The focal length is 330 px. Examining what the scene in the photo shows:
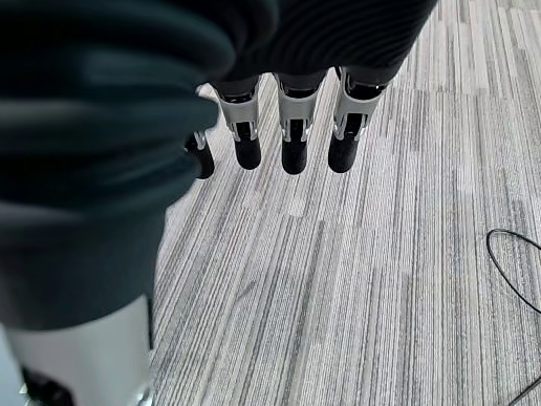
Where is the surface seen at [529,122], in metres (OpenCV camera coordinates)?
(0.608, -0.189, 0.775)

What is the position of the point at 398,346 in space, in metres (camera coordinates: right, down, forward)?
(0.219, 0.245, 0.554)

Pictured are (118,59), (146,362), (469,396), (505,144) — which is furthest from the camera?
(505,144)

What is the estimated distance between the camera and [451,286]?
60.0cm

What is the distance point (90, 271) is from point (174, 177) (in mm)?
23

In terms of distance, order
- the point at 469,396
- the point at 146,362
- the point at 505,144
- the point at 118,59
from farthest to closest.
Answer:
the point at 505,144 > the point at 469,396 > the point at 146,362 > the point at 118,59

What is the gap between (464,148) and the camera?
758 millimetres

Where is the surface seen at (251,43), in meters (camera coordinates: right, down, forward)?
(-0.004, -0.034, 0.072)

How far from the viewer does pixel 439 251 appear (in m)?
0.638

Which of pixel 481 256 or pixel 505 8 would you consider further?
pixel 505 8

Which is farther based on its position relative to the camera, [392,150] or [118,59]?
[392,150]

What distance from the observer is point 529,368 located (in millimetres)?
519

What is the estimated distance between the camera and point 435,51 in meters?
0.922

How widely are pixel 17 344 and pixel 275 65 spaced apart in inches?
3.29

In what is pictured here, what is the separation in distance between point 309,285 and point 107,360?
0.571m

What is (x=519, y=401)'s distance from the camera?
497mm

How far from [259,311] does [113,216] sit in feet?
1.899

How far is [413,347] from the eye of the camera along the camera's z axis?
21.71 inches

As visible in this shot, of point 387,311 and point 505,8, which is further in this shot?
point 505,8

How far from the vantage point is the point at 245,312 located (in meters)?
0.596

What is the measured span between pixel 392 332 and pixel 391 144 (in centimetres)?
42.7

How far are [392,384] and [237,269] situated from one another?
33.1cm

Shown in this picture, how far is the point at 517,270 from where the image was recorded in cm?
60.4
